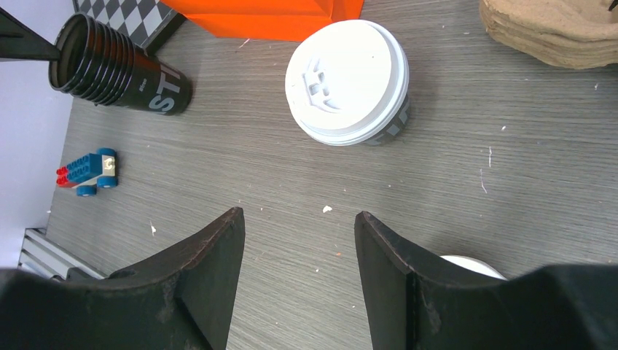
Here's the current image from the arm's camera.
A gripper closing on the white sip lid at 346,74 needs an opening of about 3 inches.
The estimated depth of the white sip lid at 346,74 from the camera is 8 inches.
